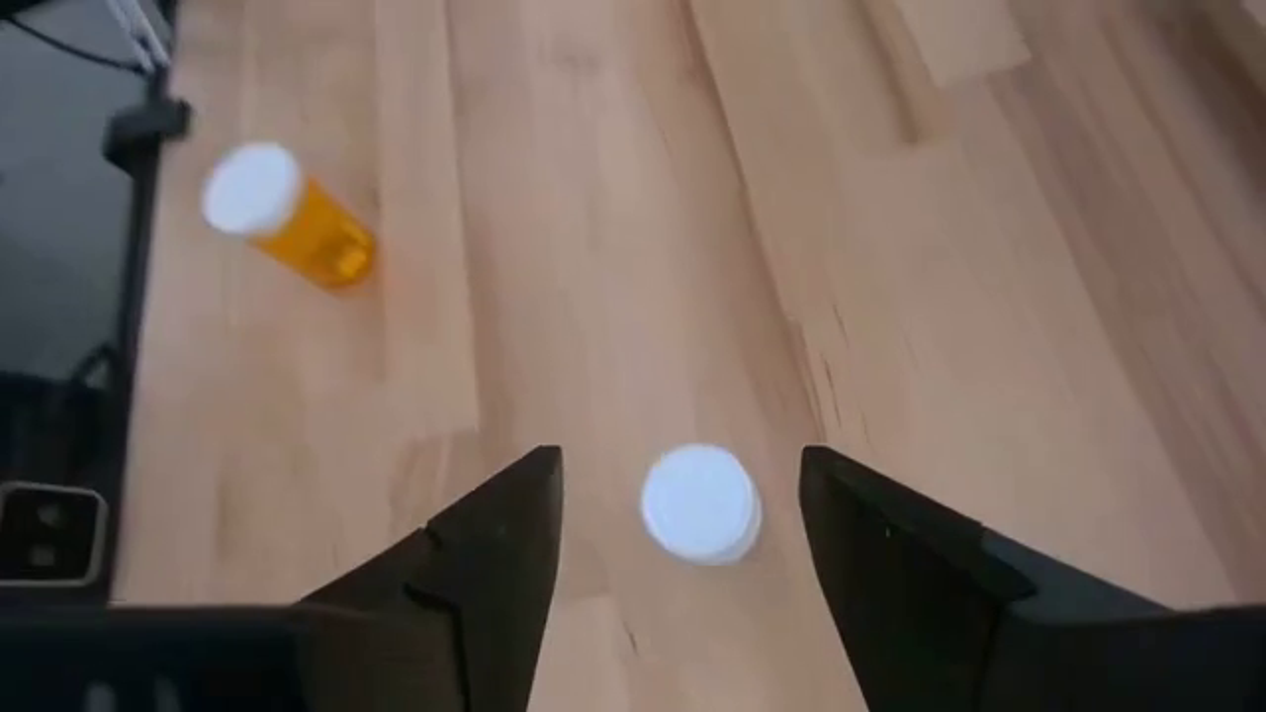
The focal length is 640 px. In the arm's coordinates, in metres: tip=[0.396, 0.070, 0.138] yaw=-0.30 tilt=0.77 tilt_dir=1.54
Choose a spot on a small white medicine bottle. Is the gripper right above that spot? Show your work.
Small white medicine bottle: at (699, 501)
Going straight down, the gripper lands at: (736, 525)
Offset right in the image ≈ -0.010 m
Offset up in the image ≈ 0.007 m
Image right, in the arm's axes = (cos(yaw), sin(yaw)) = (cos(-0.30), sin(-0.30)) = (0.955, -0.296)
Image up, in the arm's axes = (-sin(yaw), cos(yaw)) = (0.296, 0.955)
Move = offset right × image right + offset up × image up = -0.010 × (0.955, -0.296) + 0.007 × (0.296, 0.955) = (-0.007, 0.010) m
Target = tip + move = (0.396, 0.070) + (-0.007, 0.010) = (0.389, 0.080) m
Length of the move = √((-0.007)² + 0.010²) = 0.012 m
Lined up (within 0.02 m)? 0.012 < 0.02, so yes
